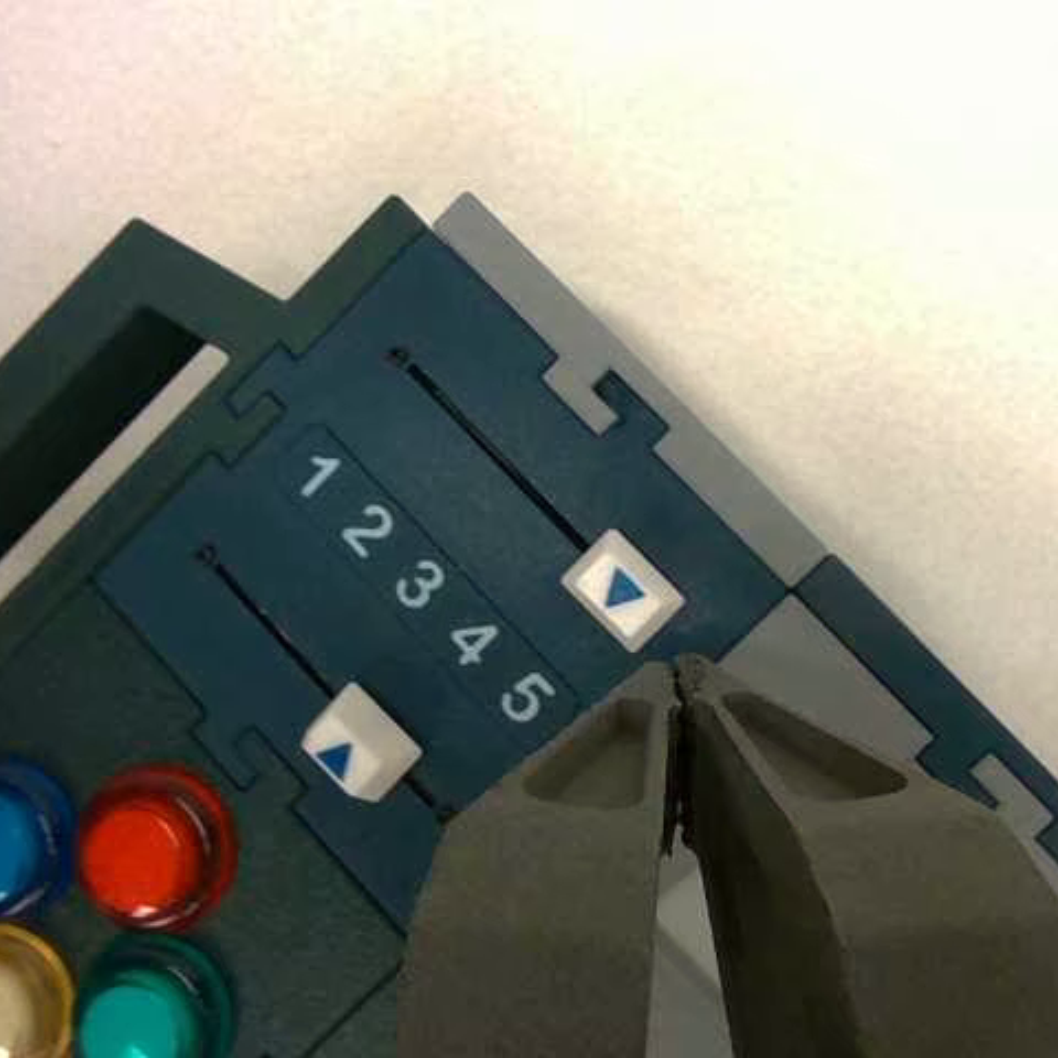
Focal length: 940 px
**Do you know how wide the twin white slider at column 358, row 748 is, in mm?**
19

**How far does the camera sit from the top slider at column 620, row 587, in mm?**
169

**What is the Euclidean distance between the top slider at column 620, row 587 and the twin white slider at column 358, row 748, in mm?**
55

